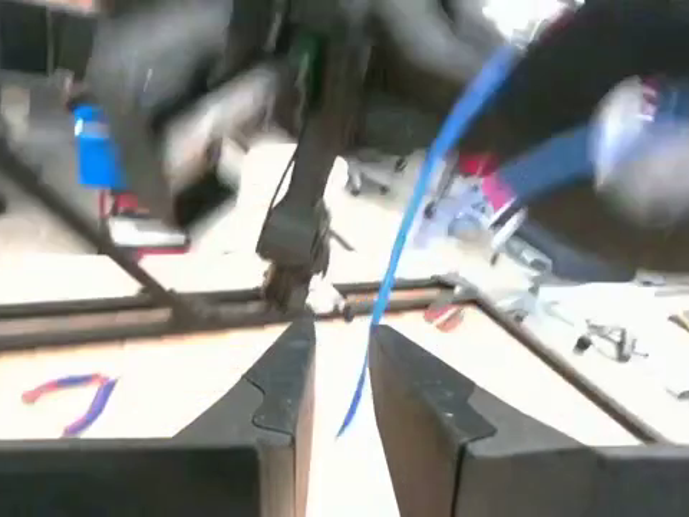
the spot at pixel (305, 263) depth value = 58 centimetres
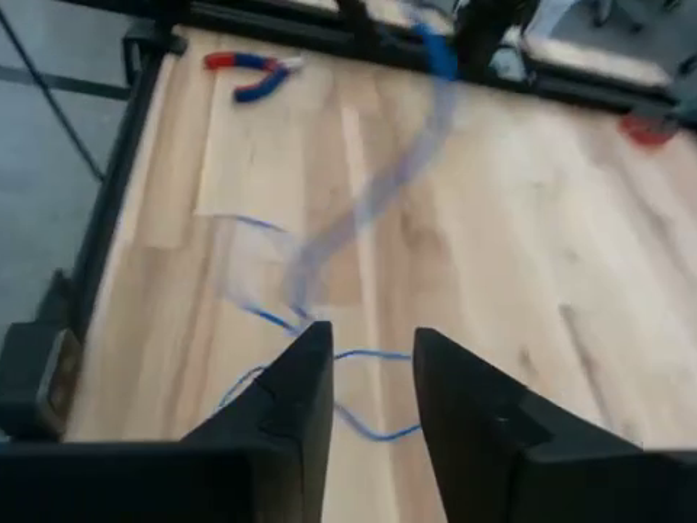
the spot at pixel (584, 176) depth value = 54 centimetres
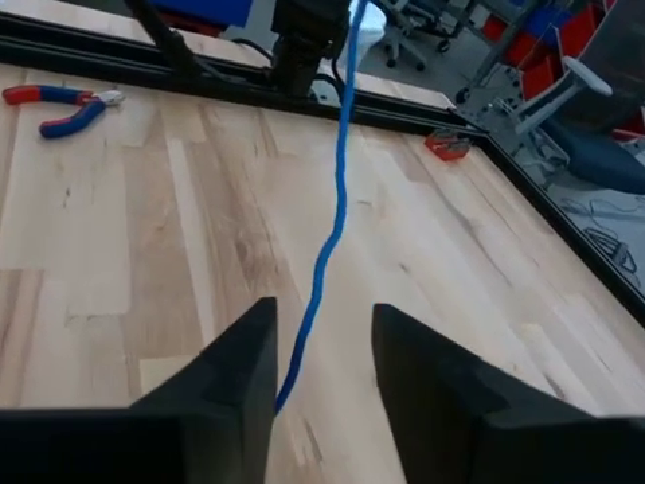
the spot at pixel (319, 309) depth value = 36 centimetres
